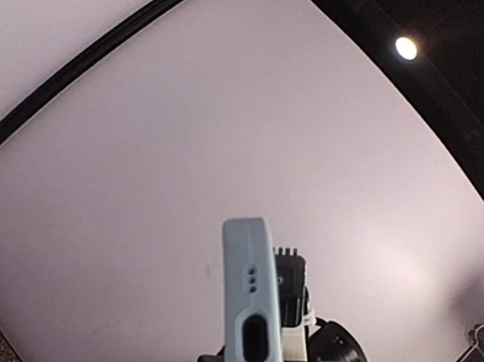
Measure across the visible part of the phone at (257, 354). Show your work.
True size ≈ 1.2 cm
Endpoints: (225, 355), (281, 354)
Apparent size = √((281 - 225)² + (355 - 354)²) = 56 px
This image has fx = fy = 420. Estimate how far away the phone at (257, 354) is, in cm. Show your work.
Depth = focal length × true size / apparent size = 420 × 1.2 / 56 = 9.0 cm
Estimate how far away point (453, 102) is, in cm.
254.0
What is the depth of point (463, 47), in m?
2.217
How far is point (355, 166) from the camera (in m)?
0.822
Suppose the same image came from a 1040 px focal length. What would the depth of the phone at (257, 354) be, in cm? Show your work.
Depth = focal length × true size / apparent size = 1040 × 1.2 / 56 = 22.3 cm
